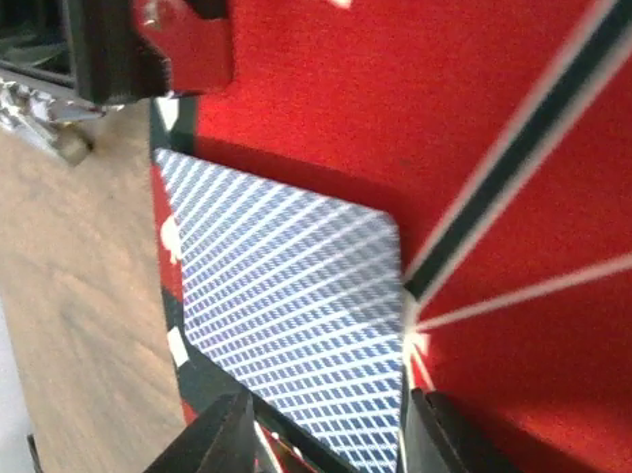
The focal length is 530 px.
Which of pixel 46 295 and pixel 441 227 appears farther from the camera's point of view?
pixel 46 295

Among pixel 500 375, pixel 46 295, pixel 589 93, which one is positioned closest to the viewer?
pixel 589 93

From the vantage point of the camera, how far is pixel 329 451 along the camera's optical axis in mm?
125

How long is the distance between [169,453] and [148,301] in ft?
0.46

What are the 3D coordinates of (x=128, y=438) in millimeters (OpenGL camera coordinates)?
(-95, -103, -270)

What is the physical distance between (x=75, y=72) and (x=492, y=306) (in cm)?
8.5

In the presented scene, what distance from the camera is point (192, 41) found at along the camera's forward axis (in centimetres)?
10.9

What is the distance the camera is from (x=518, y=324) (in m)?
0.08

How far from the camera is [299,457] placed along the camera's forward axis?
0.438 ft

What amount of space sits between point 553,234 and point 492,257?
10 millimetres

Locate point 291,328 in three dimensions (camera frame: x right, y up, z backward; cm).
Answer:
(-0.6, -2.1, -12.3)

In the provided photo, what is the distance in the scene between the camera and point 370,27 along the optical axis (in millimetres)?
86

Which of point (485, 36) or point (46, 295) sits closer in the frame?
point (485, 36)

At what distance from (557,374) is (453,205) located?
1.13 inches

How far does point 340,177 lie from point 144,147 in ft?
0.30

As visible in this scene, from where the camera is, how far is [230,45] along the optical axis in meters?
0.12

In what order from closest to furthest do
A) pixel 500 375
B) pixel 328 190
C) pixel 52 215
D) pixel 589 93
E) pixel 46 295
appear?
pixel 589 93 < pixel 500 375 < pixel 328 190 < pixel 52 215 < pixel 46 295

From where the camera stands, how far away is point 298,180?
0.11 m

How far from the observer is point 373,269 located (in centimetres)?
9.8

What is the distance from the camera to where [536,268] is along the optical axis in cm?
7.4

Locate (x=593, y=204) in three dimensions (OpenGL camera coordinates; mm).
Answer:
(35, 4, -66)

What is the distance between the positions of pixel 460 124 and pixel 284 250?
0.05m
